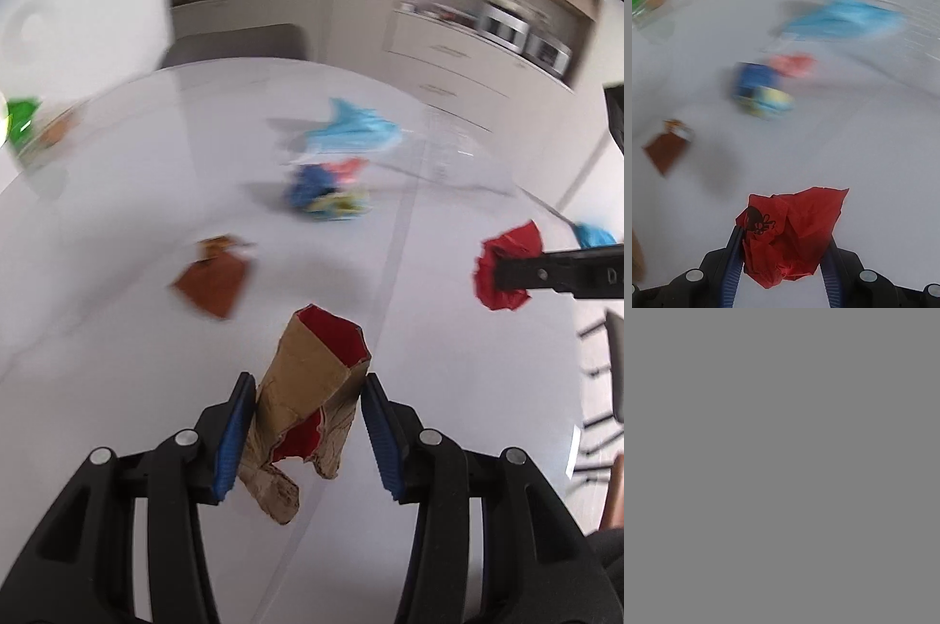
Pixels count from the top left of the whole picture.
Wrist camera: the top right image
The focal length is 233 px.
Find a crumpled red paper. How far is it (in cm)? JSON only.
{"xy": [792, 232], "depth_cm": 10.5}
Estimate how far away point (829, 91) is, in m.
0.221
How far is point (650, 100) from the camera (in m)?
0.307
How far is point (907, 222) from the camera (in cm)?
16.5
